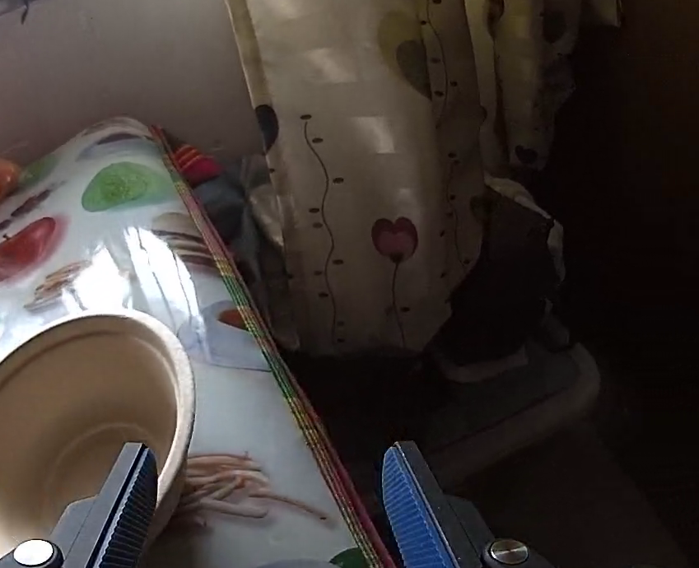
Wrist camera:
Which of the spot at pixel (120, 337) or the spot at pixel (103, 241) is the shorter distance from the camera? The spot at pixel (120, 337)
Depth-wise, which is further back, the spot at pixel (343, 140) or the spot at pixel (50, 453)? The spot at pixel (343, 140)
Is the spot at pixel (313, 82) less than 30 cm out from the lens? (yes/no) No
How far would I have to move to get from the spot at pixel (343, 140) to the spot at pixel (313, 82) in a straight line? 5.5 cm
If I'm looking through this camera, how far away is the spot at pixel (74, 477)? 19.4 cm
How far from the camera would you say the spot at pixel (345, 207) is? 43.8 cm
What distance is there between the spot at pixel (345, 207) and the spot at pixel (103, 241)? 20.4 cm
